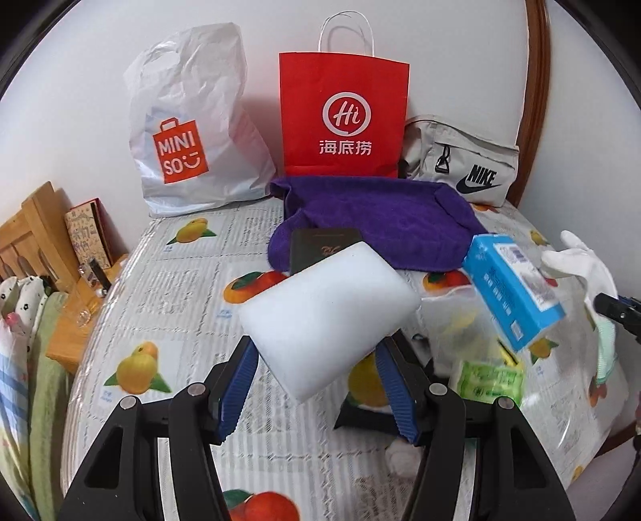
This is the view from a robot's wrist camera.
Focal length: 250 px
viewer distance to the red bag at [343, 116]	36.1cm
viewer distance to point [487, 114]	44.7cm
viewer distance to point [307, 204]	41.1cm
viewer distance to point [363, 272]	12.3cm
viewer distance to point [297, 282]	11.5cm
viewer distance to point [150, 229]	37.6cm
